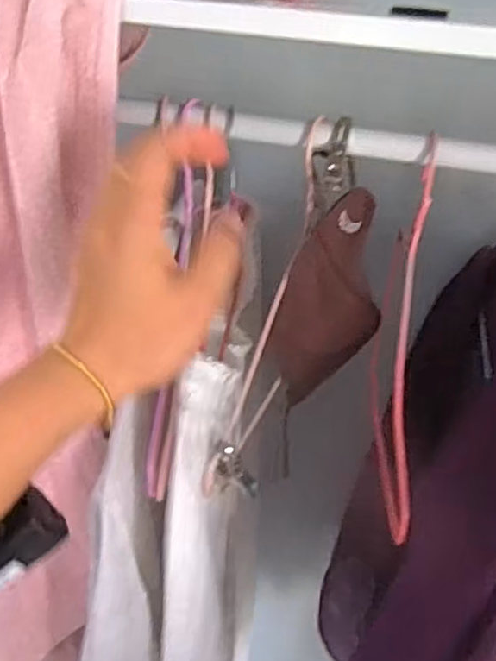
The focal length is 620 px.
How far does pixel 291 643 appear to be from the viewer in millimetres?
1201

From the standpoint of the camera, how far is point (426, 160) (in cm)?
44.2

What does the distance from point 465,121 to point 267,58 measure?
0.221 m

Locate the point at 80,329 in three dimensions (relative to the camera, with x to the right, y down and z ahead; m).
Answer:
(-0.076, -0.001, 0.284)

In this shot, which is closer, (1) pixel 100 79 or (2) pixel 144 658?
(1) pixel 100 79

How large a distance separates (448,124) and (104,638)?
0.576 meters

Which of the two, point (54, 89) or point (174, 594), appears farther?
point (174, 594)

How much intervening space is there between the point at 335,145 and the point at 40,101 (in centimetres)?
21.5

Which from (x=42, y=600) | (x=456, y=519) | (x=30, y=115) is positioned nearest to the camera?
(x=30, y=115)

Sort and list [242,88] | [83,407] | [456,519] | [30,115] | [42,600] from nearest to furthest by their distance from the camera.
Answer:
[83,407] < [30,115] < [456,519] < [42,600] < [242,88]

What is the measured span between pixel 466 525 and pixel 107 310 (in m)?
0.280

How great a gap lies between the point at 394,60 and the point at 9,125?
41.7 cm

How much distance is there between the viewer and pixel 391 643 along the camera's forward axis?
0.472 meters

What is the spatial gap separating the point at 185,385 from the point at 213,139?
16.5 centimetres

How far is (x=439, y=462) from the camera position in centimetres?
46.4

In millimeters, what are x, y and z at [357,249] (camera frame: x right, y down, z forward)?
(94, -70, 527)

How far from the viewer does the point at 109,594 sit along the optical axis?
0.419 metres

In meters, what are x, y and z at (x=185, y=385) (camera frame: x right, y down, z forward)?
(-0.040, 0.034, 0.403)

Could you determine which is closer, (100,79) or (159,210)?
(159,210)

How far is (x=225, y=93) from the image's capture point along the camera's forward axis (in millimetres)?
664

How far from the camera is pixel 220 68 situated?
0.649m

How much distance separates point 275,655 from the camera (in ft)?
3.934

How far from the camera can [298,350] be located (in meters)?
0.538
